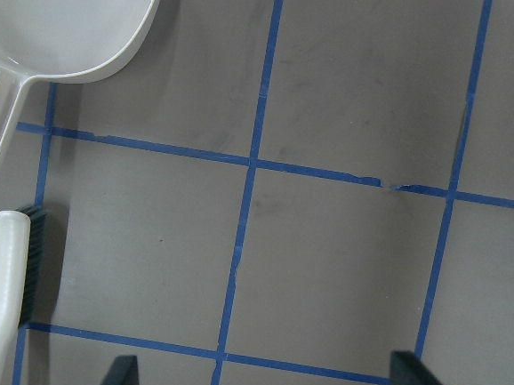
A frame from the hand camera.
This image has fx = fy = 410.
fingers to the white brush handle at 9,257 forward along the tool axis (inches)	11.1
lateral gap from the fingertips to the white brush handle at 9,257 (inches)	left 9.9
